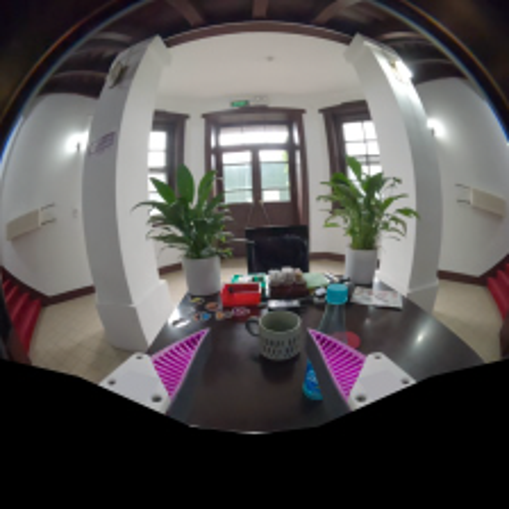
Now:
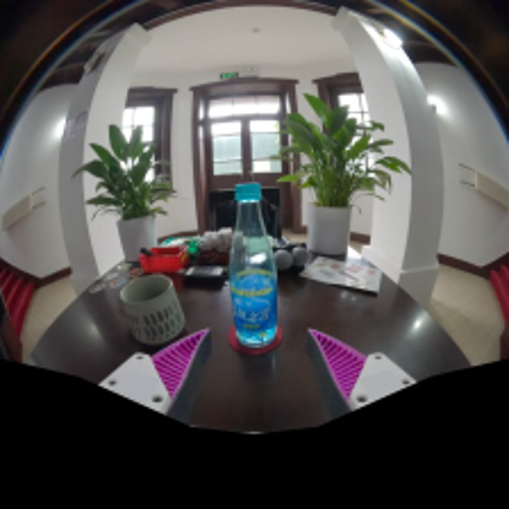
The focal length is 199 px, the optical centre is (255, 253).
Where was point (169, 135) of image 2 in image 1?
[182, 162]
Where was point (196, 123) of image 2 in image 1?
[209, 152]
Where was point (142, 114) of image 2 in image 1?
[155, 139]
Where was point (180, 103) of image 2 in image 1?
[193, 130]
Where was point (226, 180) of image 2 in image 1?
[237, 209]
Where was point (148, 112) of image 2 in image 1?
[161, 137]
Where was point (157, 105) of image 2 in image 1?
[170, 131]
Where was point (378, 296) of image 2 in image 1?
[402, 311]
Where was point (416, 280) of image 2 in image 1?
[421, 297]
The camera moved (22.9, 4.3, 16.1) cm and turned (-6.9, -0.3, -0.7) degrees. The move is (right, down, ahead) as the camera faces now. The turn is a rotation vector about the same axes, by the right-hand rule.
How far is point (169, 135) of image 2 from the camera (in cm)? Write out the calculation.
In image 1: (182, 162)
Lens distortion: too large to triangulate
Depth ≈ 280.3 cm
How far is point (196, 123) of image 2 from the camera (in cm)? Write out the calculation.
In image 1: (209, 152)
Lens distortion: too large to triangulate
Depth ≈ 280.4 cm
